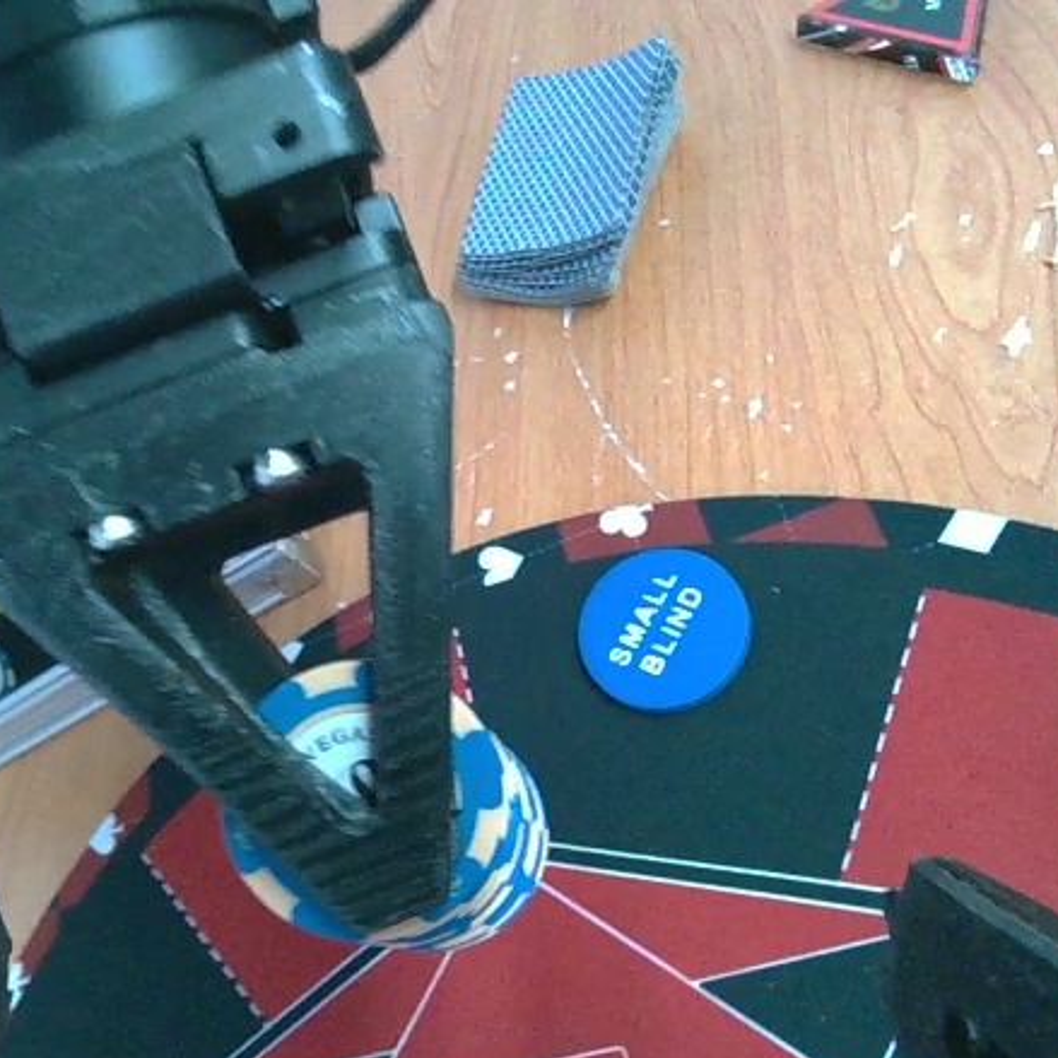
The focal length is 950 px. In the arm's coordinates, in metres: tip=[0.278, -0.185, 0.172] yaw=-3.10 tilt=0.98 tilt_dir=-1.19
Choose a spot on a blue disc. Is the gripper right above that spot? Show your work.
Blue disc: at (663, 632)
Going straight down, the gripper lands at: (745, 999)
Gap right in the image ≈ -0.008 m
Gap up in the image ≈ 0.095 m
Image right, in the arm's axes = (cos(yaw), sin(yaw)) = (cos(-3.10), sin(-3.10)) = (-0.999, -0.042)
Image up, in the arm's axes = (-sin(yaw), cos(yaw)) = (0.042, -0.999)
Move = gap right · image right + gap up · image up = -0.008 · (-0.999, -0.042) + 0.095 · (0.042, -0.999) = (0.012, -0.095) m
Goal = tip + move = (0.278, -0.185) + (0.012, -0.095) = (0.290, -0.280) m
Distance to move = √(0.012² + (-0.095)²) = 0.096 m
Lined up (within 0.02 m)? 0.096 ≥ 0.02, so no
